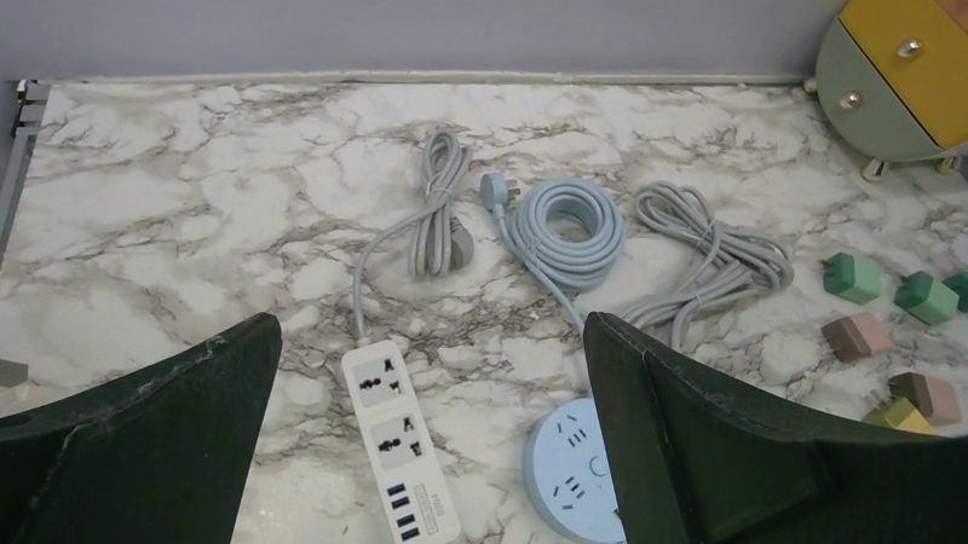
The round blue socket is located 30.9cm from the end effector's fingertips.
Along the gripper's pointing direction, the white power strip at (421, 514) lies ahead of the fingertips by 2.0cm.
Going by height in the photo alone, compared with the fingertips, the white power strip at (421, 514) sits lower.
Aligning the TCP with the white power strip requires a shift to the left.
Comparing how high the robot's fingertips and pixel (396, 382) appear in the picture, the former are higher.
